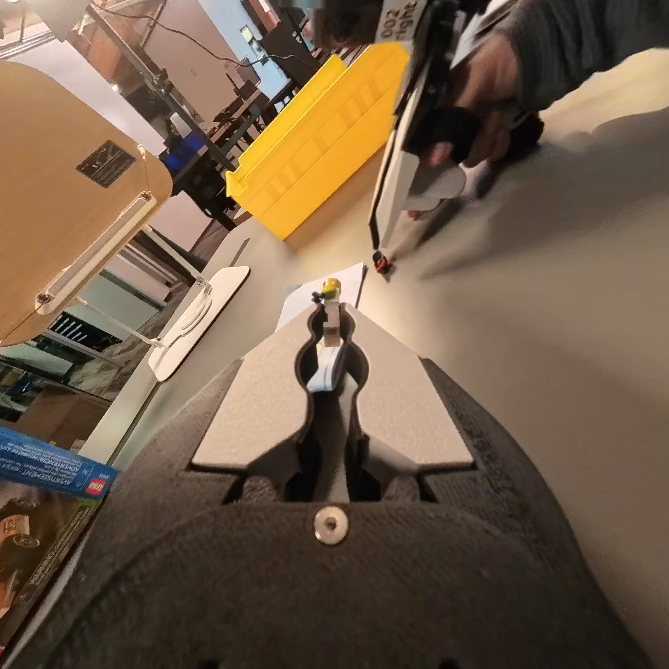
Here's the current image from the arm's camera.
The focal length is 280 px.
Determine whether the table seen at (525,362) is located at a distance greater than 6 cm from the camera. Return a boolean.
True
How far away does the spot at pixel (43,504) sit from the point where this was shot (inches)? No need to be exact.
11 in.
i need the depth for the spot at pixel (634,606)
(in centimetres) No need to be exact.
8 cm.
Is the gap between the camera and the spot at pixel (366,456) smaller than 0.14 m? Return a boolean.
True
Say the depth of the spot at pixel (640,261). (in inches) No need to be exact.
5 in.
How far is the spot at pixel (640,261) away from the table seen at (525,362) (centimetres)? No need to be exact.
7 cm.
